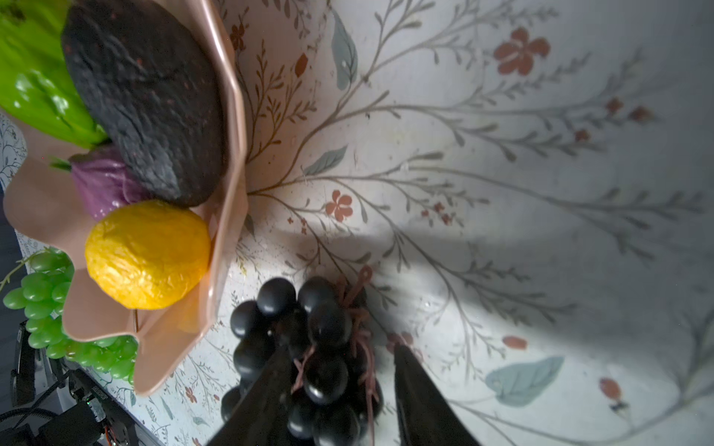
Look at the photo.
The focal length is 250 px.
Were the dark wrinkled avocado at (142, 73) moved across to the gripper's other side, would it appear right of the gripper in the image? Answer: Yes.
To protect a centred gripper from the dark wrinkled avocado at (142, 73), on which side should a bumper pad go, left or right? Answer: Left.
